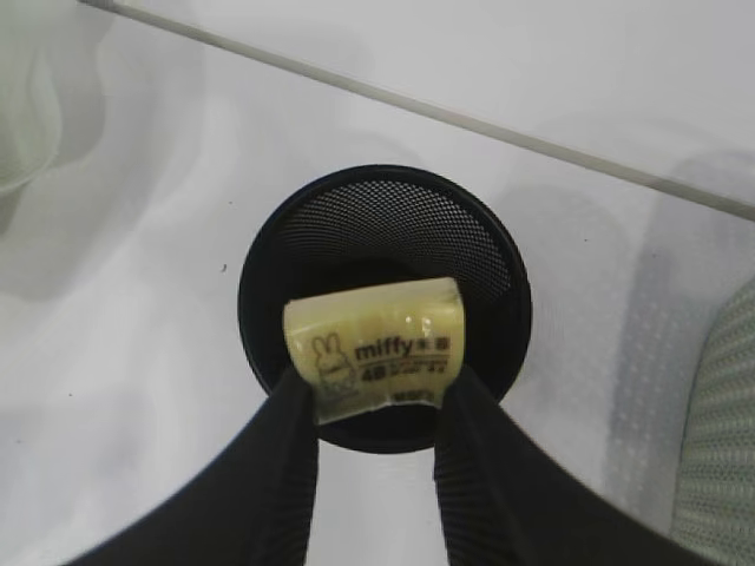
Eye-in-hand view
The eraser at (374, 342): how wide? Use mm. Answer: Roughly 32 mm.
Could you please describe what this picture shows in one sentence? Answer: Two dark gripper fingers are at a pale yellow eraser printed with "miffy" and a rabbit, above a round black mesh holder on a white surface, with a pale object at the left and a textured greyish one at the right.
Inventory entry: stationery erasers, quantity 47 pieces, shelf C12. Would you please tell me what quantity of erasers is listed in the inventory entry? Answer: The entry lists 47 pieces.
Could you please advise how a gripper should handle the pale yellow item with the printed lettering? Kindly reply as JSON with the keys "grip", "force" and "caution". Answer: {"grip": "hold it by two opposite sides", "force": "gentle but firm", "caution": "avoid squeezing hard enough to dent it or rub off the print"}
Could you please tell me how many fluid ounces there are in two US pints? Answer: There are 32 US fluid ounces in two US pints.
